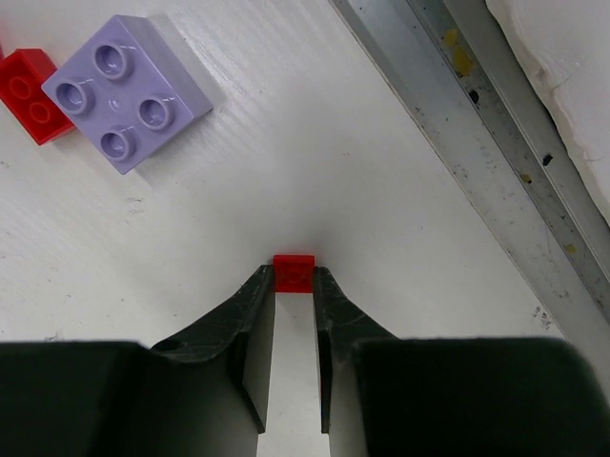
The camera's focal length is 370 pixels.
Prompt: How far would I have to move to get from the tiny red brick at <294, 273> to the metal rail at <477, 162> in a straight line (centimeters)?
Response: 8.2 centimeters

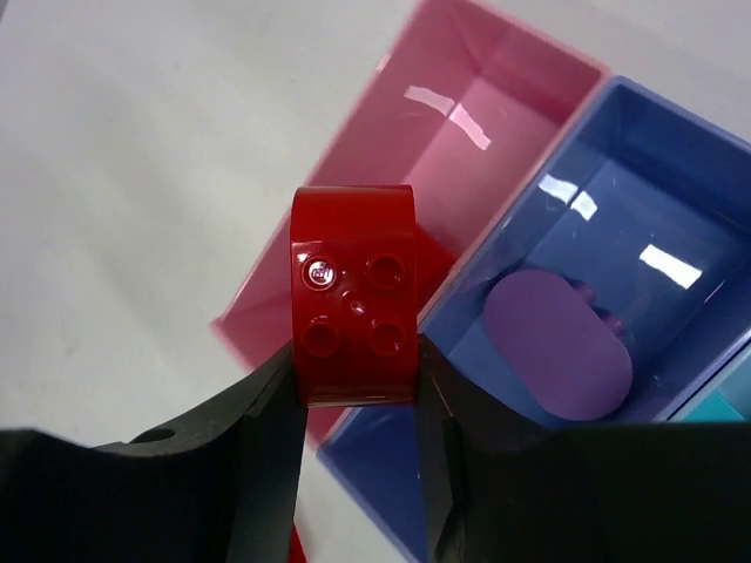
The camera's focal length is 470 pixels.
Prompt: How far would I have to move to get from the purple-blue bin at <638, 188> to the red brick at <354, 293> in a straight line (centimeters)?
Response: 14.5 centimeters

